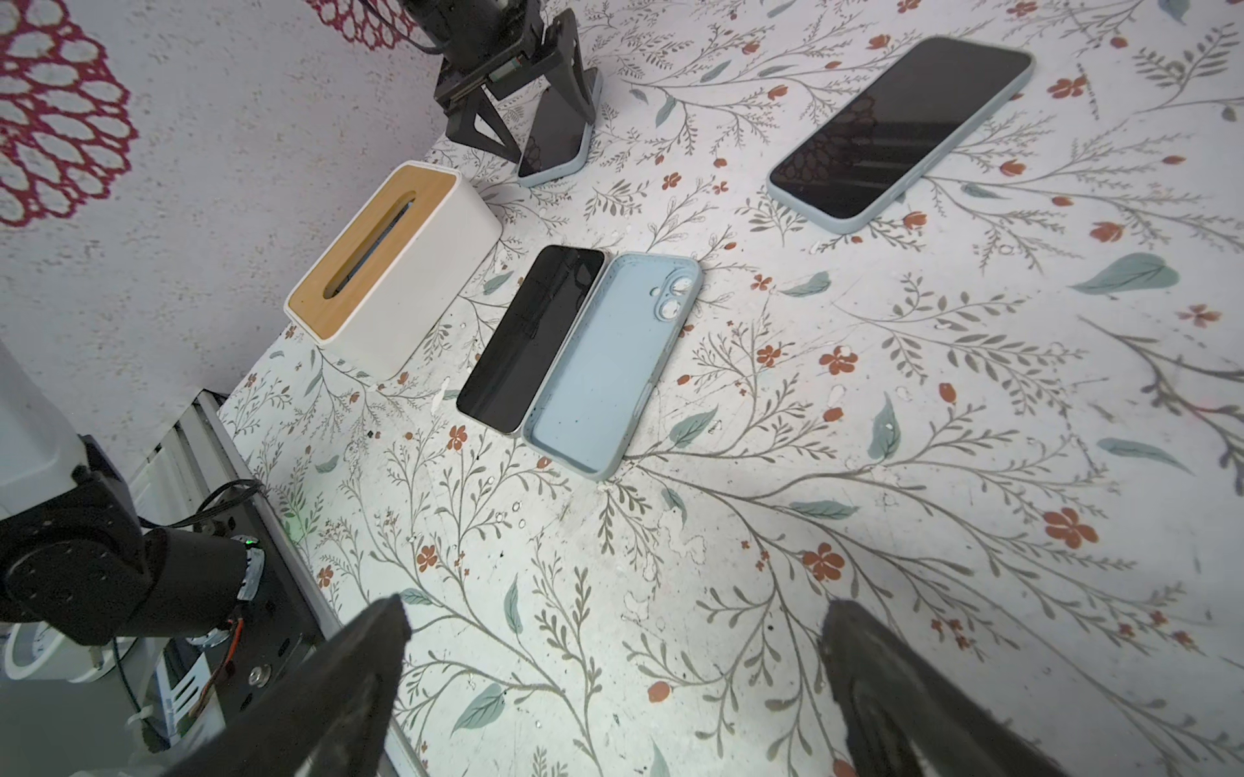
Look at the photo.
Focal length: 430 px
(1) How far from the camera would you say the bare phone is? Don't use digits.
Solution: Thirty-three centimetres.
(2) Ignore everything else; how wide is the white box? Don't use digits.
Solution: Seventeen centimetres.
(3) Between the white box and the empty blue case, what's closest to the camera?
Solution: The empty blue case.
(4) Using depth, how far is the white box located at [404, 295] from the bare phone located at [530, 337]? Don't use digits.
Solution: Thirteen centimetres.
